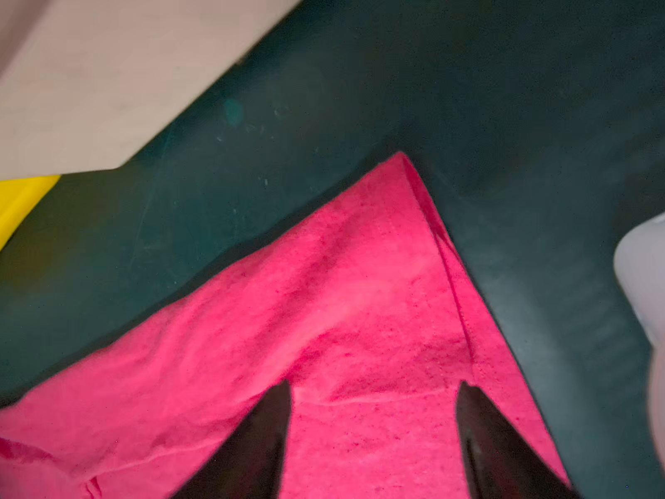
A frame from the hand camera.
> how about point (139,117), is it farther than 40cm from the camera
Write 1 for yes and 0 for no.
0
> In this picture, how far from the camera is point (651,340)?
Roughly 12.4cm
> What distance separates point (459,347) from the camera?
Roughly 16.0cm
